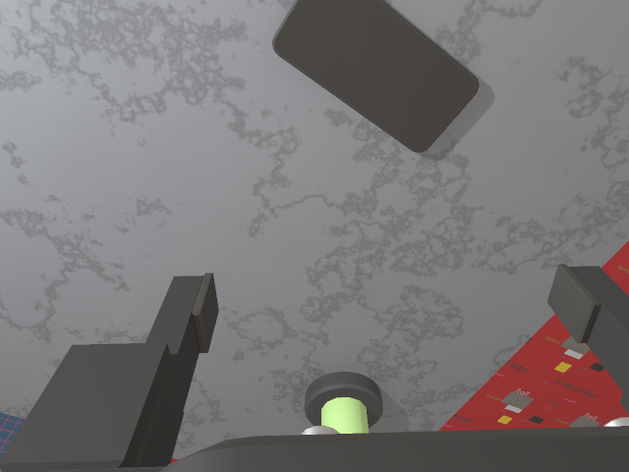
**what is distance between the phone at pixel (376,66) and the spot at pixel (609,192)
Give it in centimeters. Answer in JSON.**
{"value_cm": 23.3}

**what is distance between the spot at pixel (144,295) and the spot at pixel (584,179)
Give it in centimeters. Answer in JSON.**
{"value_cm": 41.9}

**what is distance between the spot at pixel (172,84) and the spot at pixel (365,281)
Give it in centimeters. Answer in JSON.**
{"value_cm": 24.5}

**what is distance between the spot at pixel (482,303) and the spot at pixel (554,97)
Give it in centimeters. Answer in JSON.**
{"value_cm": 20.6}

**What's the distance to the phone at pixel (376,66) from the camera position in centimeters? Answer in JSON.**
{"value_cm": 33.1}

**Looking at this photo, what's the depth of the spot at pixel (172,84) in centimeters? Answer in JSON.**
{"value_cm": 34.7}

